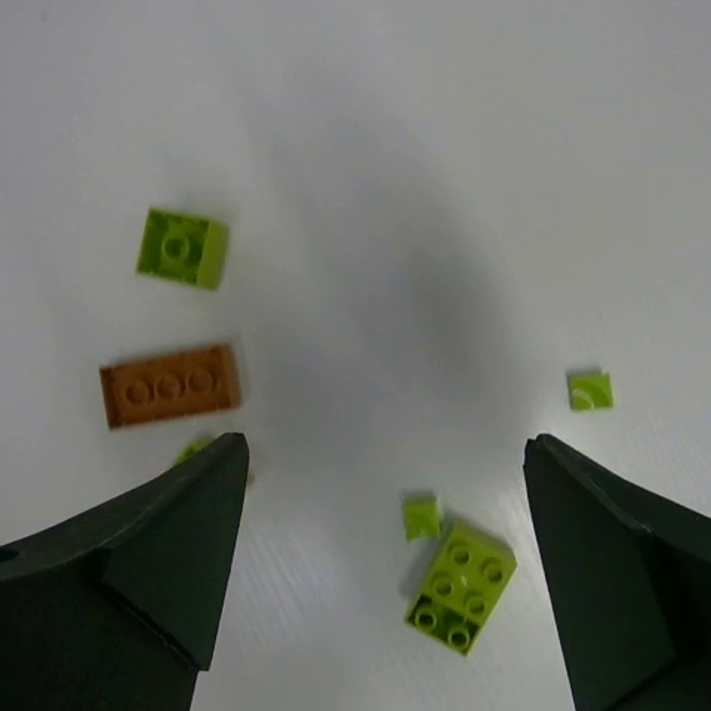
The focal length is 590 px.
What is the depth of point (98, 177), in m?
0.289
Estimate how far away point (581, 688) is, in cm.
10.8
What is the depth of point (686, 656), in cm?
6.9
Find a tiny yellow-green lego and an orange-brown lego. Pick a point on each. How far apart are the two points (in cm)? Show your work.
Tiny yellow-green lego: pixel (590, 388), depth ≈ 25.7 cm
Orange-brown lego: pixel (182, 384), depth ≈ 27.8 cm
Gap in the image plane ≈ 18.7 cm
Depth gap = 27.8 - 25.7 = 2.1 cm
Total distance = sqrt(gap in the image plane^2 + depth gap^2) = sqrt(18.7^2 + 2.1^2) = 18.8 cm
